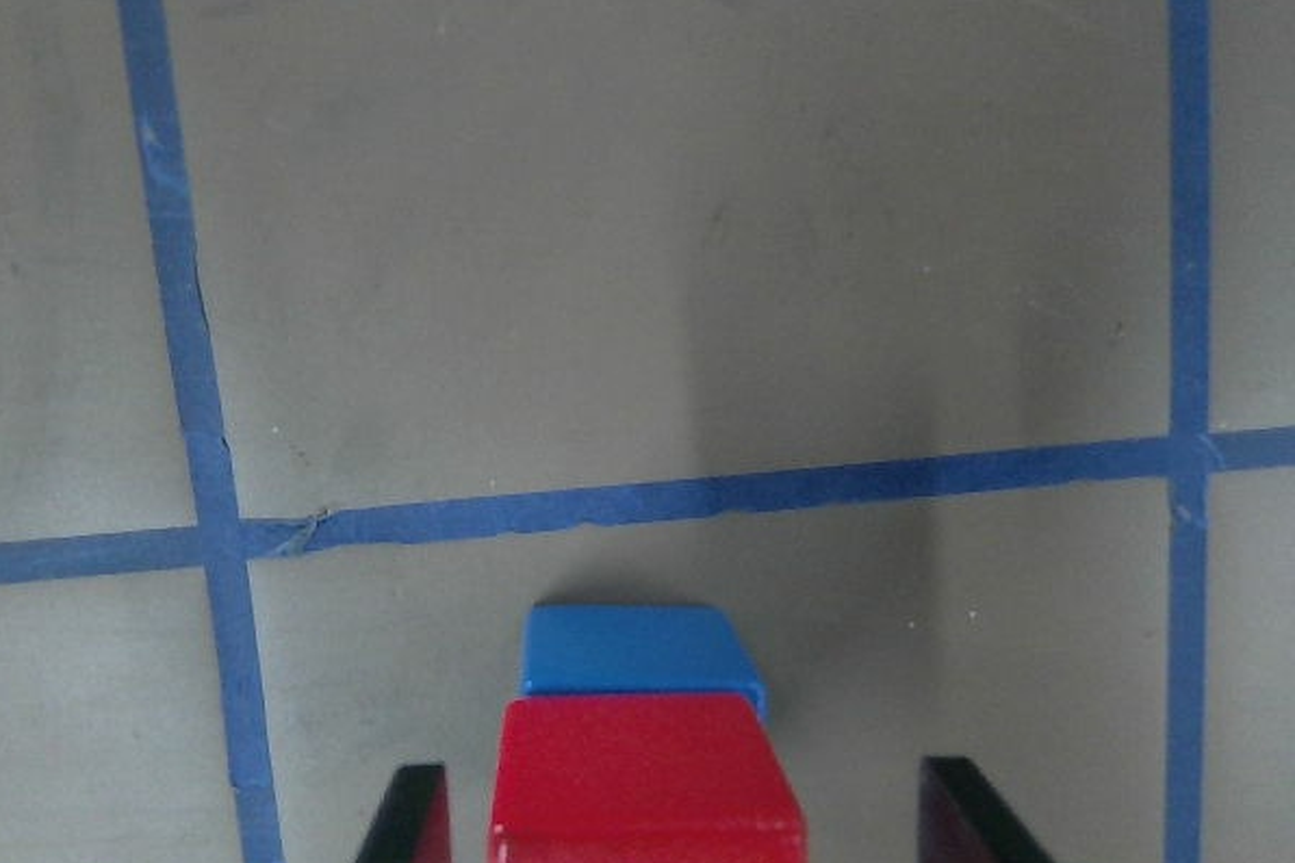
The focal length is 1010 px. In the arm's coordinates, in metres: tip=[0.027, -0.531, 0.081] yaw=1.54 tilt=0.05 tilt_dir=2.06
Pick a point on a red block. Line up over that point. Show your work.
Red block: at (647, 820)
Where the gripper would land: (679, 803)
Error right in the image ≈ -0.005 m
Error up in the image ≈ -0.001 m
Image right, in the arm's axes = (cos(yaw), sin(yaw)) = (cos(1.54), sin(1.54)) = (0.031, 1.000)
Image up, in the arm's axes = (-sin(yaw), cos(yaw)) = (-1.000, 0.031)
Move = error right × image right + error up × image up = -0.005 × (0.031, 1.000) + (-0.001) × (-1.000, 0.031) = (0.001, -0.005) m
Target = tip + move = (0.027, -0.531) + (0.001, -0.005) = (0.028, -0.536) m
Length of the move = √(0.001² + (-0.005)²) = 0.005 m
Lined up before the move (within 0.02 m)? 0.005 < 0.02, so yes
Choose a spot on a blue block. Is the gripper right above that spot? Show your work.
Blue block: at (580, 647)
Where the gripper would land: (679, 803)
Error right in the image ≈ -0.014 m
Error up in the image ≈ 0.008 m
Image right, in the arm's axes = (cos(yaw), sin(yaw)) = (cos(1.54), sin(1.54)) = (0.031, 1.000)
Image up, in the arm's axes = (-sin(yaw), cos(yaw)) = (-1.000, 0.031)
Move = error right × image right + error up × image up = -0.014 × (0.031, 1.000) + 0.008 × (-1.000, 0.031) = (-0.008, -0.014) m
Target = tip + move = (0.027, -0.531) + (-0.008, -0.014) = (0.019, -0.545) m
Length of the move = √((-0.008)² + (-0.014)²) = 0.016 m
Lined up (within 0.02 m)? 0.016 < 0.02, so yes
